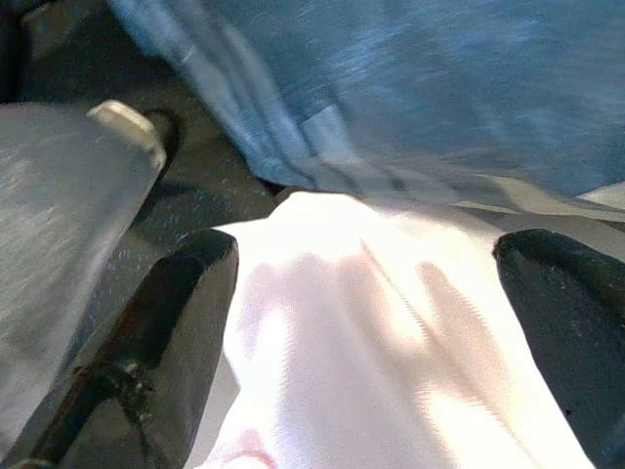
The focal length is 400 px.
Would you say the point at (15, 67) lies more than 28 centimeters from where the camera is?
yes
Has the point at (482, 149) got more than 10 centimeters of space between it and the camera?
yes
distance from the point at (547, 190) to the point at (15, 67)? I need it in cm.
67.3 centimeters
